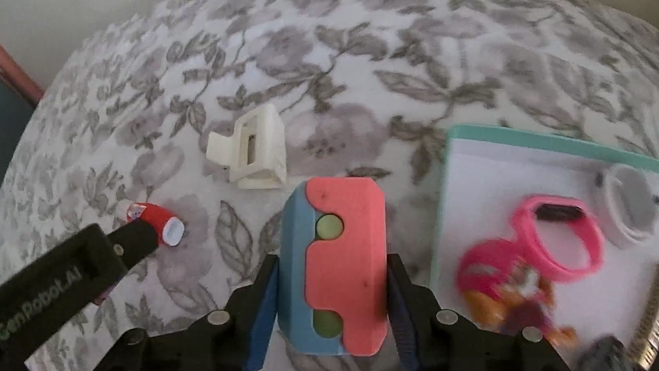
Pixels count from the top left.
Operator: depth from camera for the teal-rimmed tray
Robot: 13.7 centimeters
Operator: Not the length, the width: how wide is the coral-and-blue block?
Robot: 3.9 centimeters
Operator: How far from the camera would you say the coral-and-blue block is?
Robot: 10.3 centimeters
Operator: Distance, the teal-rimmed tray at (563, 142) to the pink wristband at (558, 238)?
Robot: 5.9 centimeters
